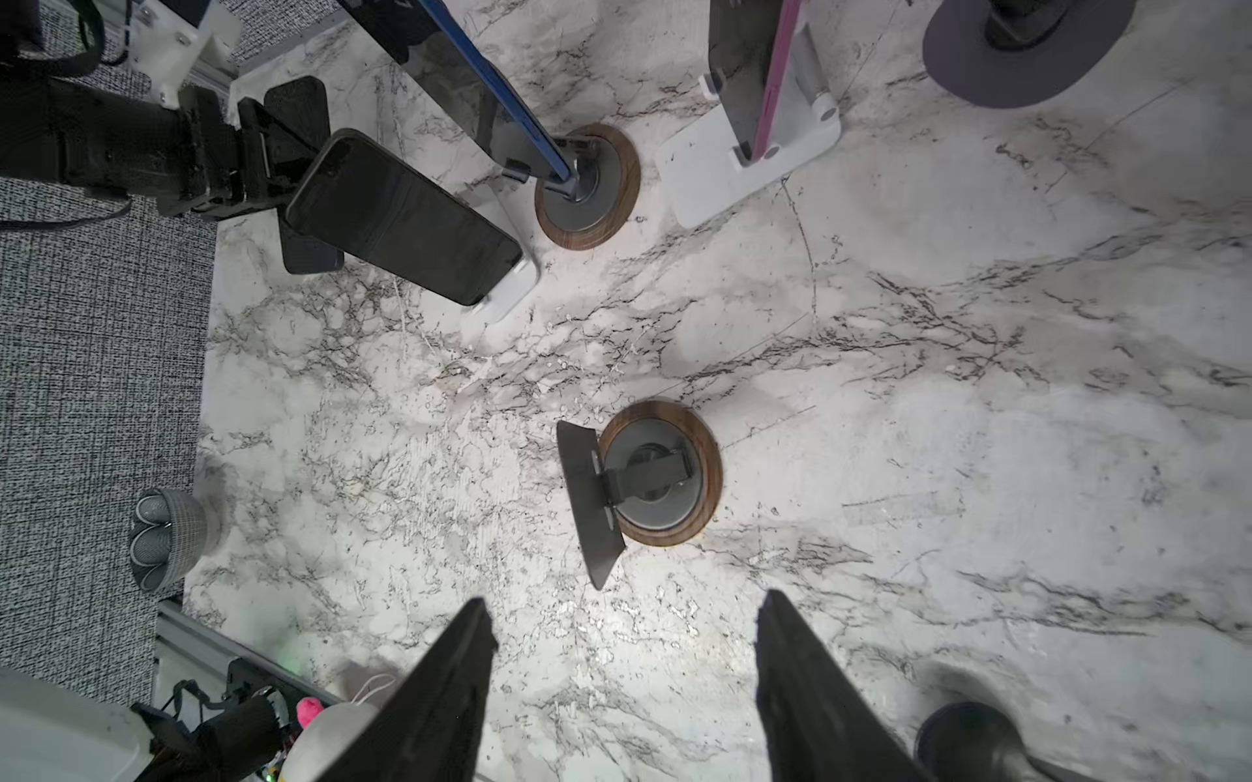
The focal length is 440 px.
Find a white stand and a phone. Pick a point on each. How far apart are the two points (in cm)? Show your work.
White stand: pixel (706, 177), depth ≈ 30.2 cm
Phone: pixel (367, 204), depth ≈ 27.6 cm
Difference across the image ≈ 22.1 cm
Depth difference = 30.2 − 27.6 = 2.6 cm
Total distance = √(difference across the image² + depth difference²) = √(22.1² + 2.6²) = 22.3 cm
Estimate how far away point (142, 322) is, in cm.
61.1
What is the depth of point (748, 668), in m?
0.276
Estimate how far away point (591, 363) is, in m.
0.341
